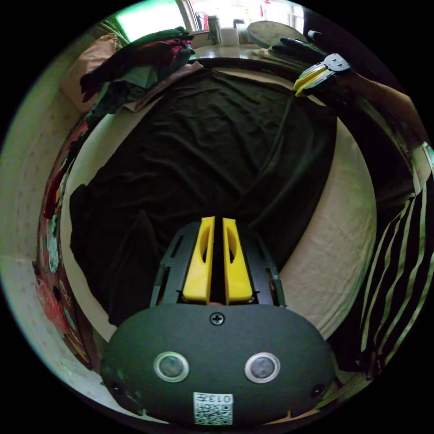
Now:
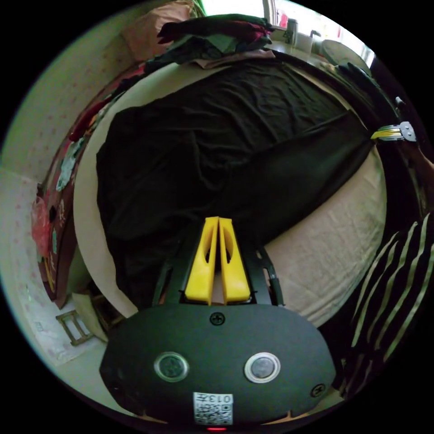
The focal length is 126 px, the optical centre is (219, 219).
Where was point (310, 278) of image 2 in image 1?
[308, 306]
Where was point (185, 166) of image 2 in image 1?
[148, 248]
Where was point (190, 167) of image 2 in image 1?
[153, 249]
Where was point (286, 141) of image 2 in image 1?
[240, 177]
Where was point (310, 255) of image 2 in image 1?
[301, 289]
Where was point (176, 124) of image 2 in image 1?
[125, 198]
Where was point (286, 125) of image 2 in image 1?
[235, 154]
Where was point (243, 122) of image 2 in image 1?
[187, 172]
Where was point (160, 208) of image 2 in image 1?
[145, 294]
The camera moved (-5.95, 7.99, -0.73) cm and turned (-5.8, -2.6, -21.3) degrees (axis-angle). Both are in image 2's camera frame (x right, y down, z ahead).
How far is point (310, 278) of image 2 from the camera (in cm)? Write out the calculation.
Same point in image 1: (308, 306)
Lens distortion: too large to triangulate
Depth by eye: about 17.3 cm
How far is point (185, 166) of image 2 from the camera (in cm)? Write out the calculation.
Same point in image 1: (148, 248)
Lens distortion: too large to triangulate
Depth by eye: about 21.2 cm
